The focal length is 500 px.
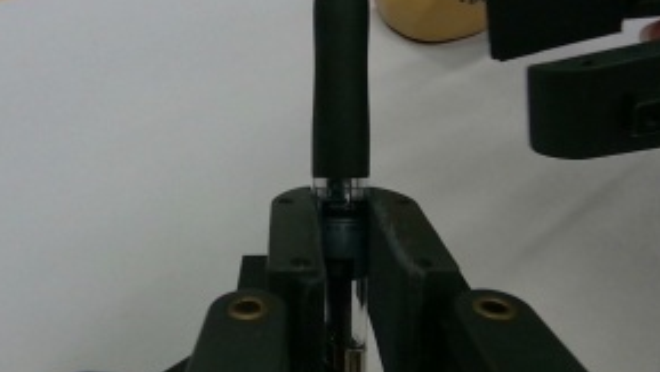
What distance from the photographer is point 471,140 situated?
262mm

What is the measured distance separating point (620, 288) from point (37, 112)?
283 millimetres

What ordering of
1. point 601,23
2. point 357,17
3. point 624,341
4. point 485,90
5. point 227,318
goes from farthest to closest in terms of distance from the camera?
point 485,90 → point 624,341 → point 601,23 → point 357,17 → point 227,318

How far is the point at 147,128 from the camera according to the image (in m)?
0.246

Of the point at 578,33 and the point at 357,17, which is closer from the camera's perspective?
the point at 357,17

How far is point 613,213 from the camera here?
236mm

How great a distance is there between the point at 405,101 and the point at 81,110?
17.3 centimetres

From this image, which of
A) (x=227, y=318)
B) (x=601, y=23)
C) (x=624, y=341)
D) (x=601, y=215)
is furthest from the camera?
(x=601, y=215)

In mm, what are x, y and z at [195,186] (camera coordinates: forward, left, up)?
(224, 62, 0)

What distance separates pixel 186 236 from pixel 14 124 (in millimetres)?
116

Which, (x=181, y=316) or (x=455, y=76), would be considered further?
(x=455, y=76)

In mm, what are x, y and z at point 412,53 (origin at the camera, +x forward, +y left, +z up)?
(312, -50, 82)

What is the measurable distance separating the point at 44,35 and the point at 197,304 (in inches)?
8.40

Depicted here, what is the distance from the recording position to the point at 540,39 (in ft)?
0.567

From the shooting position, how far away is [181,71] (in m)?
0.279

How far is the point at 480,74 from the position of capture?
303mm

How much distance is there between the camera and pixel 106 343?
0.559ft

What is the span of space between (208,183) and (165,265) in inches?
1.83

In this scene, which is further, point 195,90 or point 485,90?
point 485,90

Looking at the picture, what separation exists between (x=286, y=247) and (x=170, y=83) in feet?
0.732

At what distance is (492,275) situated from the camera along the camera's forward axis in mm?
206

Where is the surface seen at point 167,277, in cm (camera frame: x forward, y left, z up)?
(19.1, 6.4, -3.6)

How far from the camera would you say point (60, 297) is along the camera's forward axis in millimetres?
180
